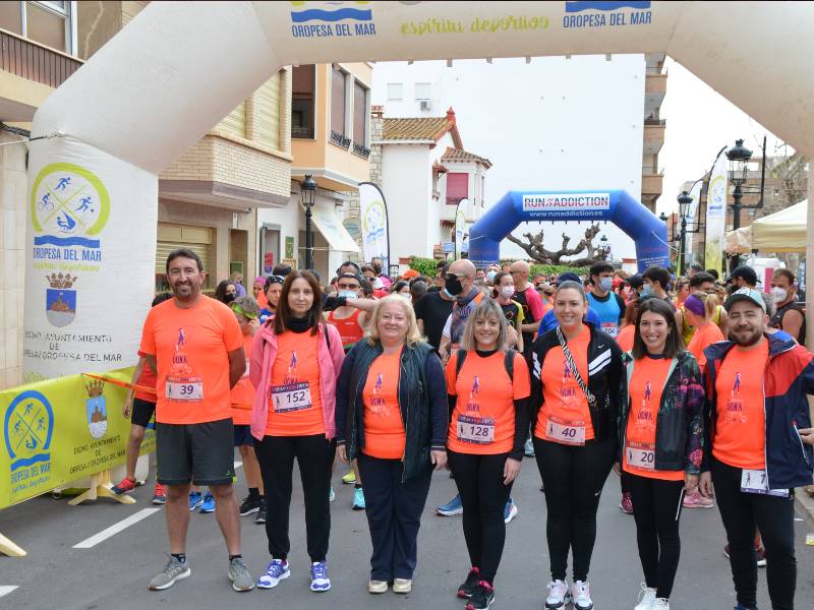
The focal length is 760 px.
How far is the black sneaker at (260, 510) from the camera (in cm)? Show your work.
Edge pixels: (262, 497), (261, 524)
Physical size parallel to the image plane ≈ 20.9 cm
Apparent size = √((262 − 261)² + (524 − 497)²) = 27 px
Distance from the camera = focal length × physical size / apparent size = 760 × 20.9 / 27 = 588.3 cm
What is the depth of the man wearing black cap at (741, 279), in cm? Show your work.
Edge pixels: (728, 279), (757, 279)
Physical size parallel to the image plane ≈ 29.0 cm
Apparent size = 757 − 728 = 29 px
Distance from the camera = focal length × physical size / apparent size = 760 × 29.0 / 29 = 760.0 cm
